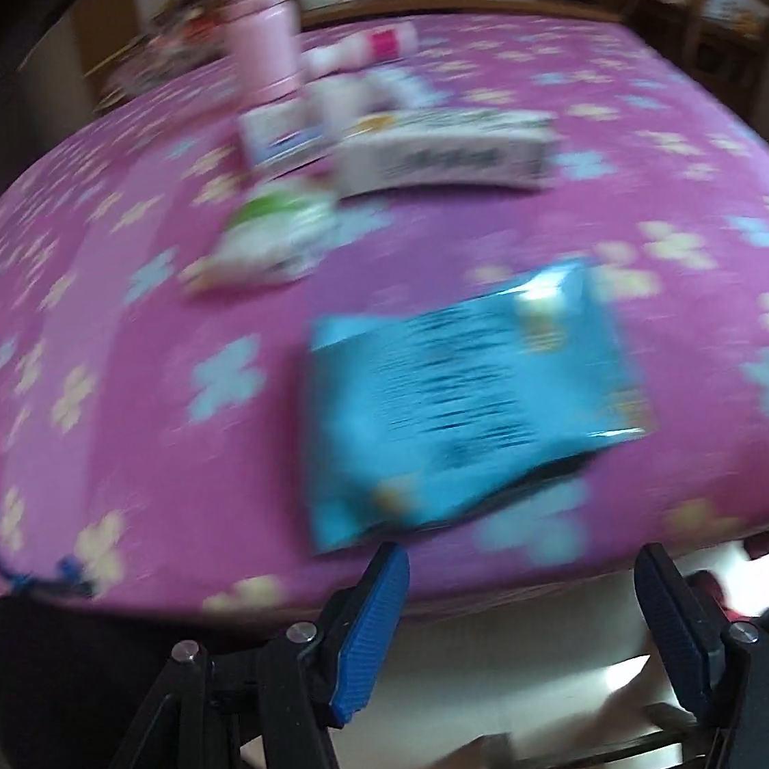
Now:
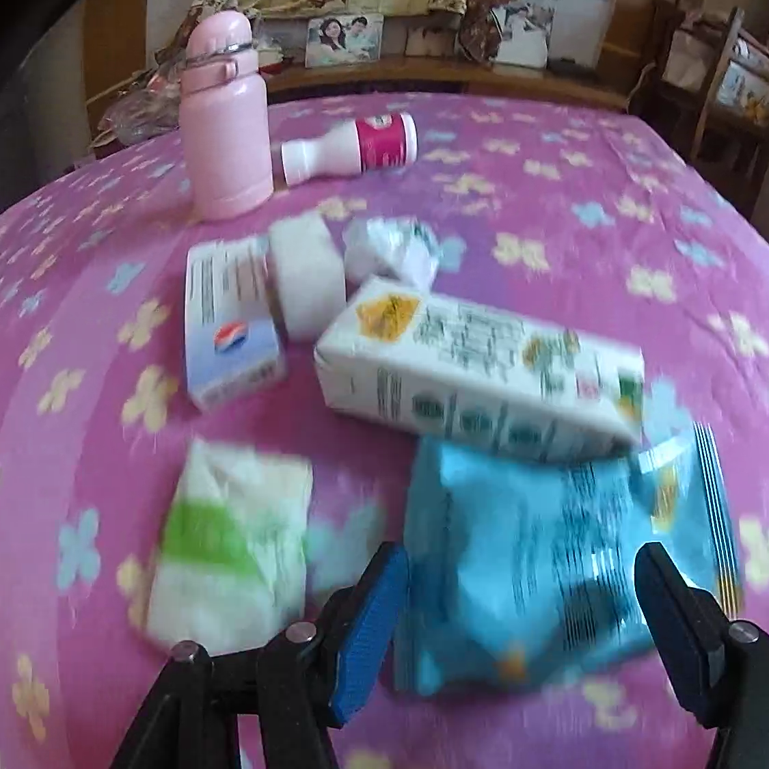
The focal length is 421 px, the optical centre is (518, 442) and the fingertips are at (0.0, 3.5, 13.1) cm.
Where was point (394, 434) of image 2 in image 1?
[392, 189]
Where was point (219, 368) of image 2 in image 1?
[274, 153]
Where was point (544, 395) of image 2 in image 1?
[480, 132]
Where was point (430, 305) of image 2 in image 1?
[413, 113]
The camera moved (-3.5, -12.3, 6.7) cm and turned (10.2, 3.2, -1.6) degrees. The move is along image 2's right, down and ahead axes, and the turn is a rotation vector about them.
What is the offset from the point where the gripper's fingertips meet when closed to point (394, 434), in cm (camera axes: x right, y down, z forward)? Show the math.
Match in image 1: (392, 189)
Lens distortion: too large to triangulate
Depth ~ 16.1 cm
Right of the camera ~ -4.9 cm
Down from the camera ~ -0.3 cm
From the fingertips = (right, down, depth) - fingertips = (-4.9, -0.3, 16.1) - (0.0, 3.5, 13.1) = (-4.9, -3.8, 3.0) cm
Is that point where the fingertips would close? no
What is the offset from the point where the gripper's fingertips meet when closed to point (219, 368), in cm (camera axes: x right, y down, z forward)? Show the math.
Match in image 1: (274, 153)
Lens distortion: too large to triangulate
Depth ~ 14.0 cm
Right of the camera ~ -12.4 cm
Down from the camera ~ -3.1 cm
From the fingertips = (right, down, depth) - fingertips = (-12.4, -3.1, 14.0) - (0.0, 3.5, 13.1) = (-12.4, -6.6, 0.9) cm
Is that point where the fingertips would close? no
